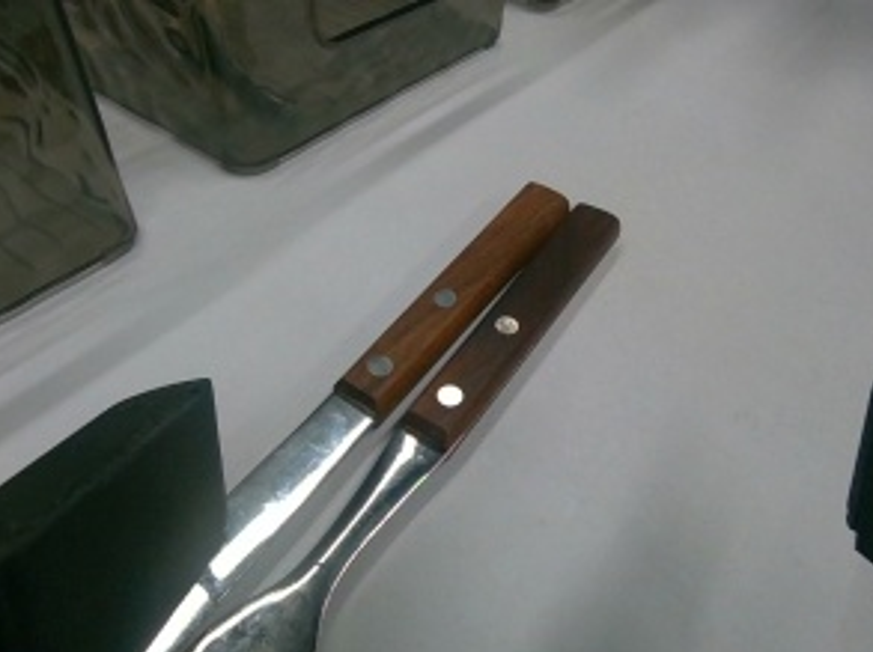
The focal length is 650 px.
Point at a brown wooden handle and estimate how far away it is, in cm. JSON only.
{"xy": [376, 382], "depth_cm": 14.6}
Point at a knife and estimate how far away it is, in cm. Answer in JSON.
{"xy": [409, 349], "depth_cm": 15.3}
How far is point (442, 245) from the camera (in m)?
0.193
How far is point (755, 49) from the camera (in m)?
0.315
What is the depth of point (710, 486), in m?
0.147
